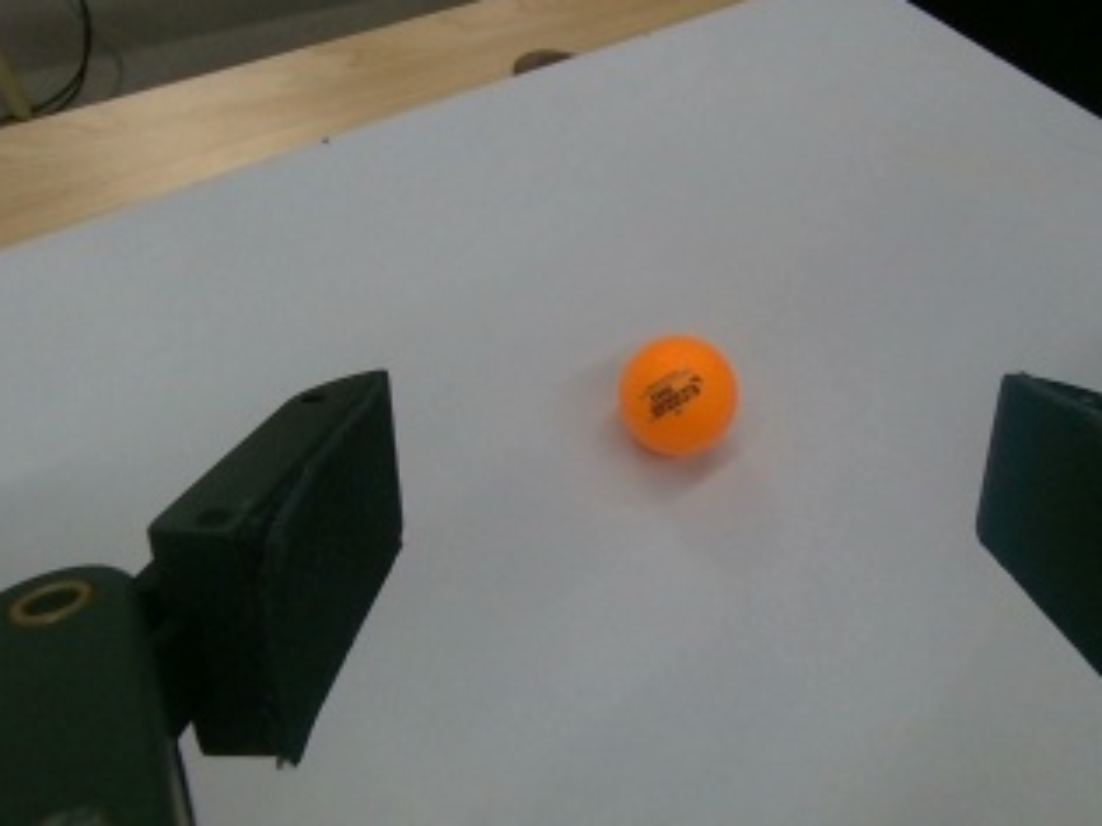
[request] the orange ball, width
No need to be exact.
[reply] Approximately 4 centimeters.
